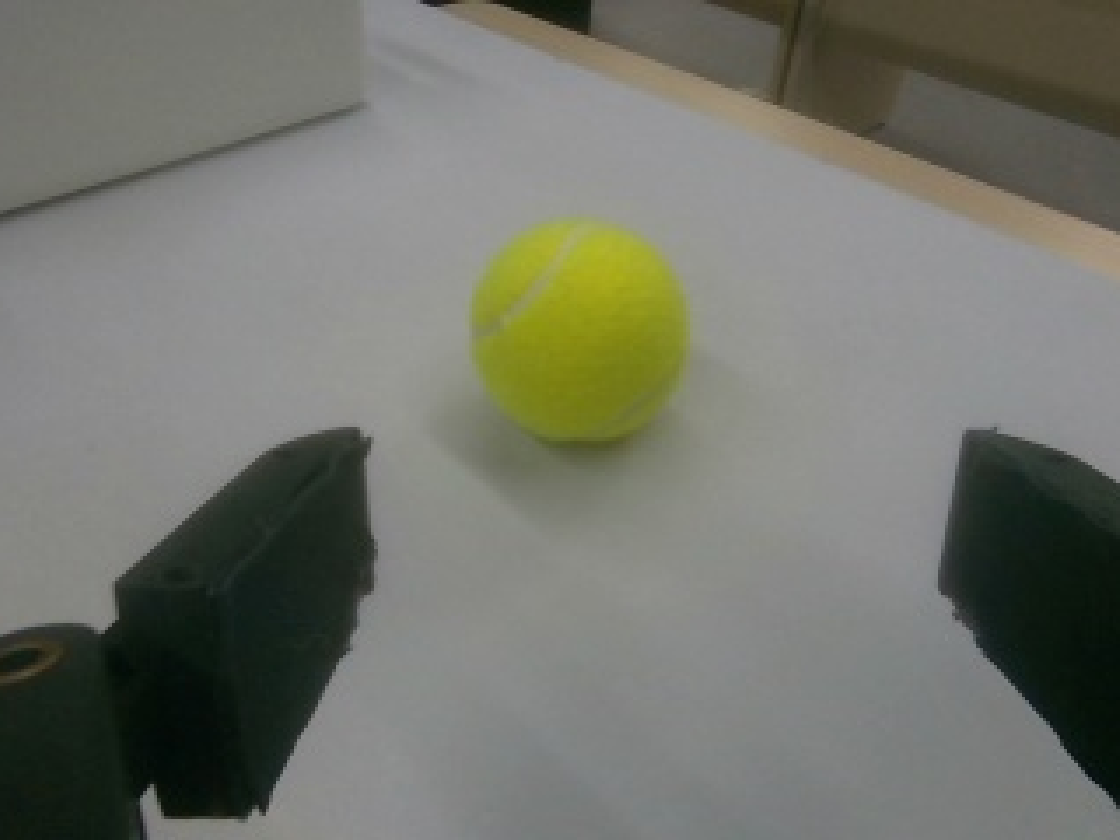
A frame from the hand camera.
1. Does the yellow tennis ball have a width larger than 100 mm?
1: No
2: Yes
1
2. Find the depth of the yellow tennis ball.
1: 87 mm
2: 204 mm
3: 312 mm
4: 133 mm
2
